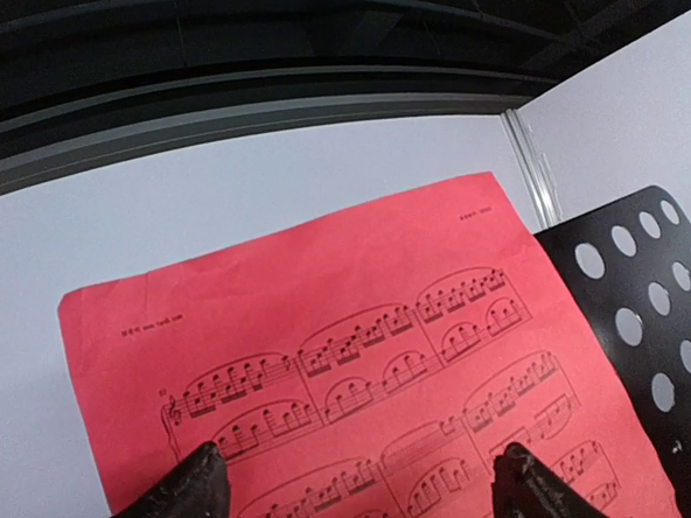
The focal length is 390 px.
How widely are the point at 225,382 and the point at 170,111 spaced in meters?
2.21

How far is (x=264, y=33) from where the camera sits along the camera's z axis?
7.672 ft

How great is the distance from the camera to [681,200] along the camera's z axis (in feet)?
1.61

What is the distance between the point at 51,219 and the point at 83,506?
1.188 ft

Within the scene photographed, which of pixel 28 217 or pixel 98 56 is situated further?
pixel 98 56

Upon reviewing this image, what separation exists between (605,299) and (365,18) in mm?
2550

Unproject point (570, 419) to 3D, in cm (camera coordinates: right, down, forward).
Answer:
(9.6, 6.9, 14.0)

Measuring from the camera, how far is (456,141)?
2.186ft

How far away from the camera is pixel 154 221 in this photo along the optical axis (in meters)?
0.44

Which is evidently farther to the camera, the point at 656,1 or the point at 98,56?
the point at 656,1

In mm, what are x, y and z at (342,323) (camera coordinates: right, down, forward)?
(-1, 24, 145)

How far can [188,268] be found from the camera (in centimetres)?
14.3

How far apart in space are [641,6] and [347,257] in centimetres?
378.3

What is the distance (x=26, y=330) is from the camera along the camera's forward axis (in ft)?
1.17

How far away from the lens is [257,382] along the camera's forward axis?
0.13 m

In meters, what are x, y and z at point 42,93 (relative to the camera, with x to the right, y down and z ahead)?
(-1.682, -0.915, 1.604)

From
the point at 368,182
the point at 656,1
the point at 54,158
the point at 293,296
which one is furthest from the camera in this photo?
the point at 656,1

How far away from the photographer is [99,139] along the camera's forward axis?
5.940ft

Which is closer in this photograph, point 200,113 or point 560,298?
point 560,298

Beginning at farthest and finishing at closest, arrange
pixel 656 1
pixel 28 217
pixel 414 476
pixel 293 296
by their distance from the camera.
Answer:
pixel 656 1, pixel 28 217, pixel 293 296, pixel 414 476

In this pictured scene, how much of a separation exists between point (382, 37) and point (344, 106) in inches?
22.85

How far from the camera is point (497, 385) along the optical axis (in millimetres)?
143

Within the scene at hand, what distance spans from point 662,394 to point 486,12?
10.299 feet
